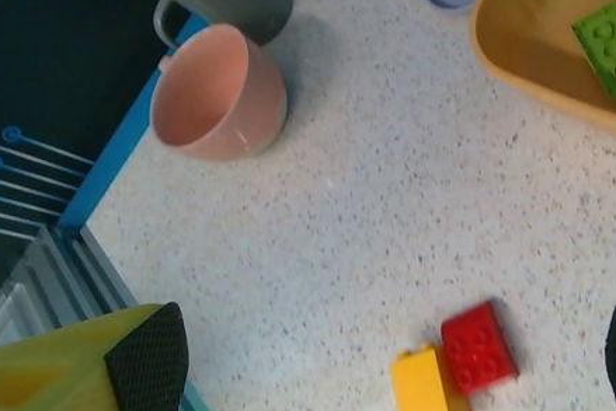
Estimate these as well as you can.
For the yellow lego at 417,392 to end up horizontally centred in the image, which way sideways does it need to move? -> Left
Would a person carrying the pink bowl at 219,93 over to the yellow lego at 417,392 have to move it toward the right or the left side of the photo? -> Right
How should the red lego at 479,345 be displaced, using the camera's left/right, up/down and forward/back directions, so that it sits where the pink bowl at 219,93 is? -> 8.2 in left, 6.2 in up, 7.7 in forward
Down or up — which way should the gripper shift in the frame to approach the yellow lego at 417,392? -> Down
Would the fingertips end up beyond the yellow lego at 417,392 if the gripper moved forward exactly 3 in? -> No
